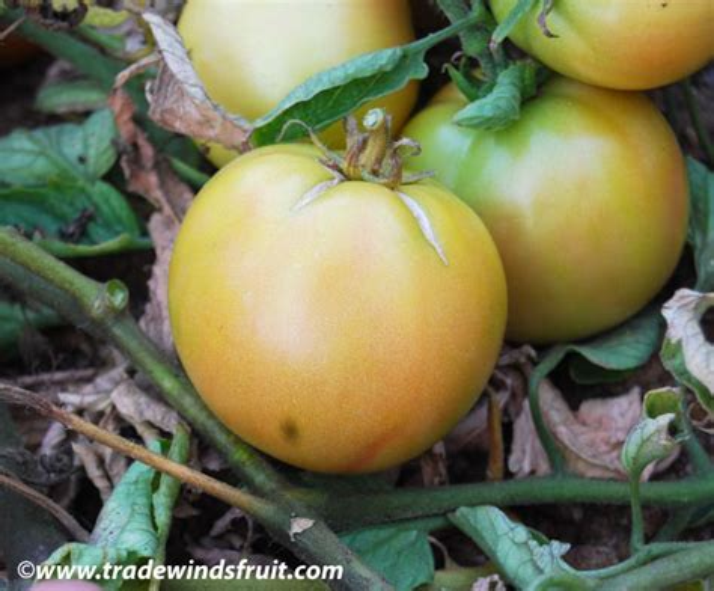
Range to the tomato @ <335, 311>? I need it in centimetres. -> Roughly 33 centimeters.
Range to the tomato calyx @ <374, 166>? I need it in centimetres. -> Roughly 35 centimeters.
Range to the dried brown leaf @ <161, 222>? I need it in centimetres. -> Roughly 42 centimeters.
